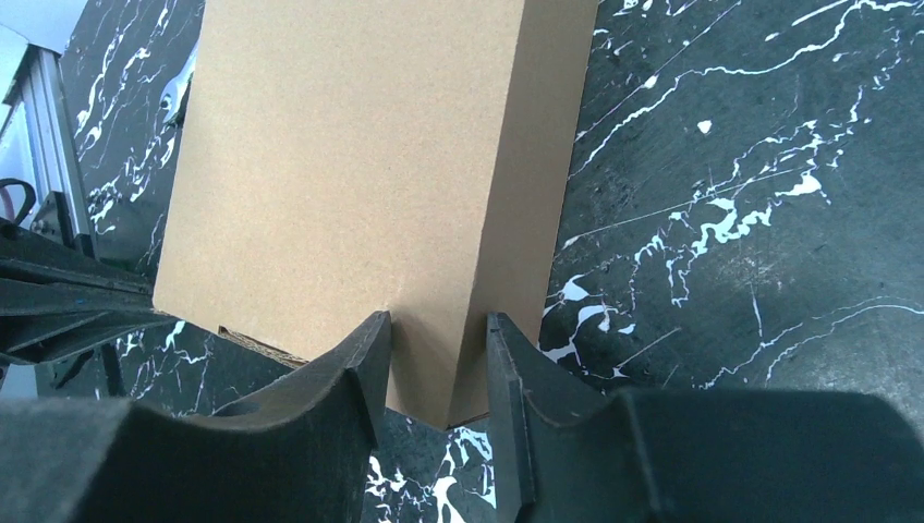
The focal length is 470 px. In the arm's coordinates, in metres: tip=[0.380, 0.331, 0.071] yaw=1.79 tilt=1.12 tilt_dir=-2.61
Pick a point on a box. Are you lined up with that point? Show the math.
Box: at (383, 113)
Where the gripper would land, going straight down: (438, 322)
Gap right in the image ≈ -0.018 m
Gap up in the image ≈ 0.072 m
Image right, in the arm's axes = (cos(yaw), sin(yaw)) = (cos(1.79), sin(1.79)) = (-0.217, 0.976)
Image up, in the arm's axes = (-sin(yaw), cos(yaw)) = (-0.976, -0.217)
Move = gap right × image right + gap up × image up = -0.018 × (-0.217, 0.976) + 0.072 × (-0.976, -0.217) = (-0.066, -0.033) m
Target = tip + move = (0.380, 0.331) + (-0.066, -0.033) = (0.314, 0.298) m
Distance to move = √((-0.066)² + (-0.033)²) = 0.074 m
Lined up (within 0.02 m)? 0.074 ≥ 0.02, so no
